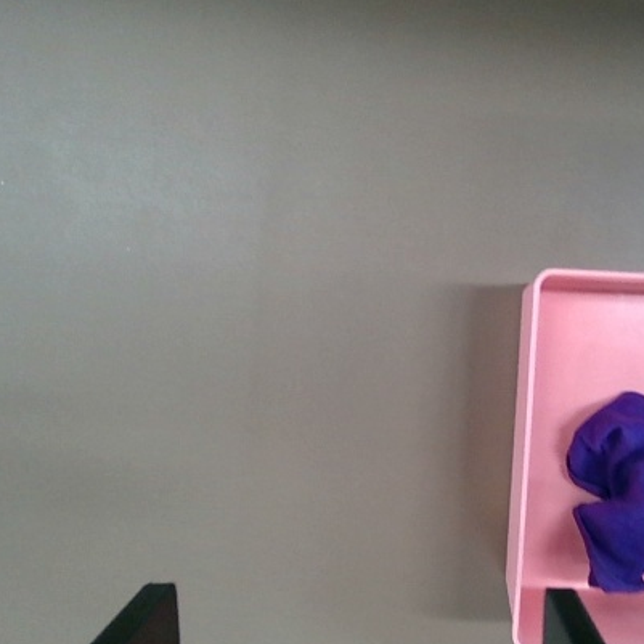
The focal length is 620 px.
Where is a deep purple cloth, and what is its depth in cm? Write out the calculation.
Location: (623, 452)
Opposite edges: (625, 392), (629, 591)
Apparent span = sqrt((629 - 625)^2 + (591 - 392)^2) = 199 px
True span ≈ 18.0 cm
Distance from the camera = focal length * true span / apparent span = 620 * 18.0 / 199 = 56.1 cm
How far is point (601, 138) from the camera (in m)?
0.565
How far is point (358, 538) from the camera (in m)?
0.614
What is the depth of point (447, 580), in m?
0.621
